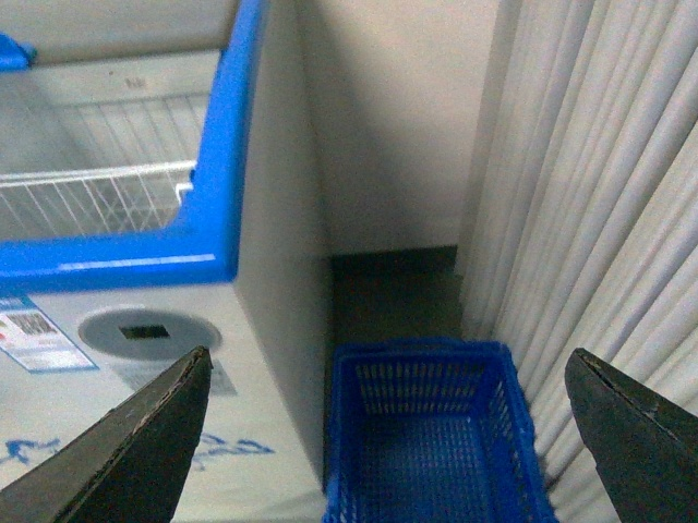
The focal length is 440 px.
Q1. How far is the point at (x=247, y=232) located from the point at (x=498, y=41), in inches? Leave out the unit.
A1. 23.4

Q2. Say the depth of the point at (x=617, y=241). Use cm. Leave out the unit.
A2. 43.5

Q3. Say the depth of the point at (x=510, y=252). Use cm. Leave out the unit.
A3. 73.1

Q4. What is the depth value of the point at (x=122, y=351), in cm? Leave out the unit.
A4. 39.2

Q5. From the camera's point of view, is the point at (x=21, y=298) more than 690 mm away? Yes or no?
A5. No

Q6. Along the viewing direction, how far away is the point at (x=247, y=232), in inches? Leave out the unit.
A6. 14.0

